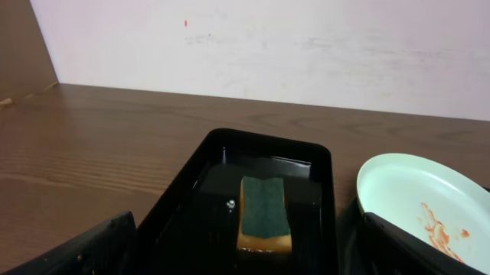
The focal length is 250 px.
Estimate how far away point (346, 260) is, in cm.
25.8
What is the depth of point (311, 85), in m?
0.58
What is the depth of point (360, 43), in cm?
52.3
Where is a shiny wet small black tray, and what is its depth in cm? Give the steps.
Position in the image: (189, 226)
Edge pixels: (157, 201), (333, 201)
Apparent span = 333 - 157 = 176 px
Physical span ~ 20.2 cm
Depth = focal length * physical span / apparent span = 250 * 20.2 / 176 = 28.7 cm
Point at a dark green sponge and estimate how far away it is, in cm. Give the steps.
Position in the image: (264, 222)
Edge pixels: (243, 207), (284, 207)
Apparent span = 284 - 243 = 41 px
Physical span ~ 4.5 cm
Depth = focal length * physical span / apparent span = 250 * 4.5 / 41 = 27.4 cm
